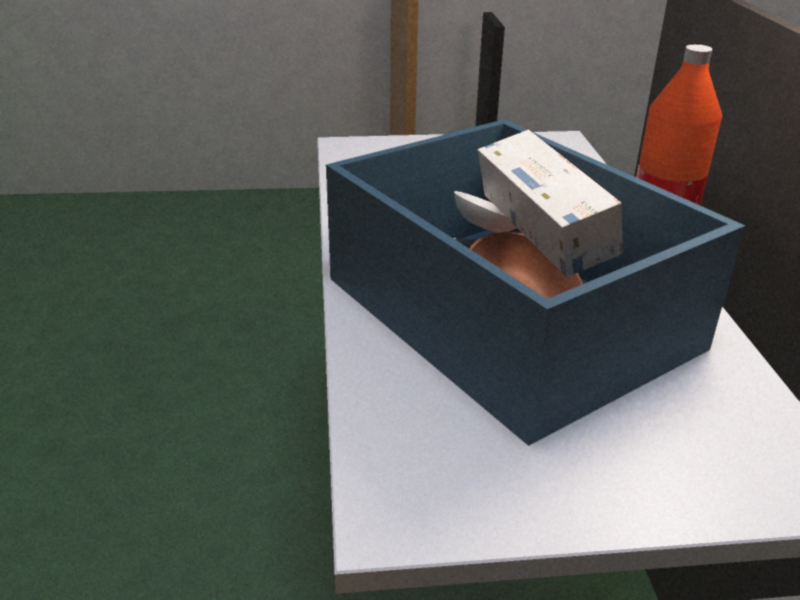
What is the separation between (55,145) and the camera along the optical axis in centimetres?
313.2

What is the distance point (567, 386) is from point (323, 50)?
97.82 inches

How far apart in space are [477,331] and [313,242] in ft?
7.017

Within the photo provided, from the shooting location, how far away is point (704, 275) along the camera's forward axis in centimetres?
86.8

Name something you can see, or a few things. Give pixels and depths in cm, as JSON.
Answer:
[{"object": "box", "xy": [552, 202], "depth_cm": 87.6}]

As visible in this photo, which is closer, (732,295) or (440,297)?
(440,297)

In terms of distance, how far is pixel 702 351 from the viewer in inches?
37.47

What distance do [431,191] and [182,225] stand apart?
2.103 metres

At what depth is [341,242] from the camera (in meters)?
1.028

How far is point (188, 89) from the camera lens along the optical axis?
10.019ft

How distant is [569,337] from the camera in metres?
0.768

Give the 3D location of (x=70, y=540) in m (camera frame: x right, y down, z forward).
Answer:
(-0.730, 0.533, 1.748)

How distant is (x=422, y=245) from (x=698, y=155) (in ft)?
1.273

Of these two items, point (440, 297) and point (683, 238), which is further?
point (683, 238)

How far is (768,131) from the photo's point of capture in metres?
1.161

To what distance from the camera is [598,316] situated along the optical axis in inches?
30.74

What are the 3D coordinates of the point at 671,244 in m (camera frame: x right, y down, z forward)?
(0.326, -0.067, 0.947)

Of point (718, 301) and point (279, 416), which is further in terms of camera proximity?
point (279, 416)
